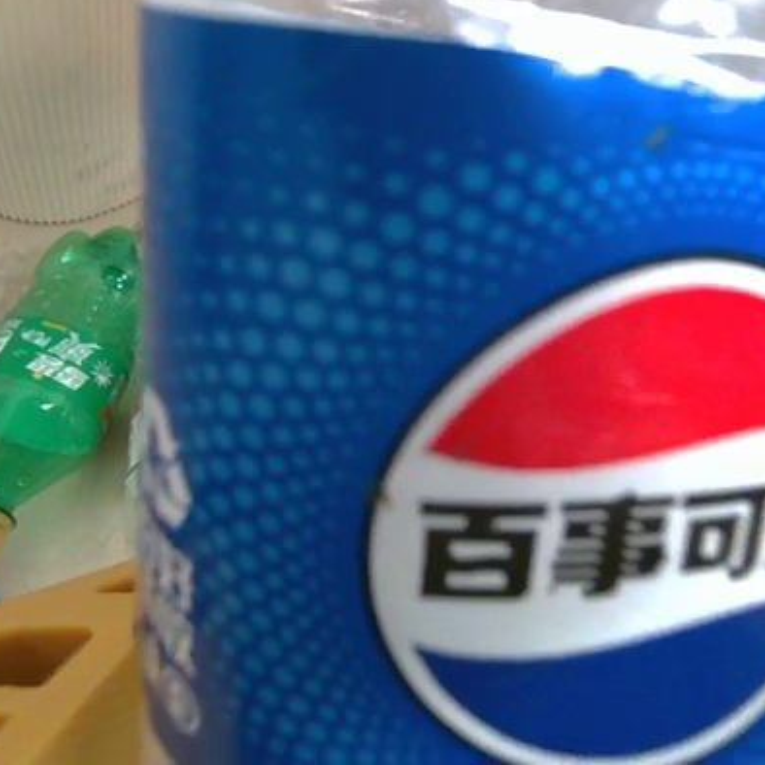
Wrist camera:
- Would the gripper's fingertips need to travel more than 15 centimetres in a straight line to reach the bottle near <28, 414>? Return a boolean.
= true
- Quick one: is the blue label near <554, 397> closer to the lens than the bottle near <28, 414>, or farther?
= closer
- Which way must the blue label near <554, 397> move to reach the bottle near <28, 414>, left or right?
= left
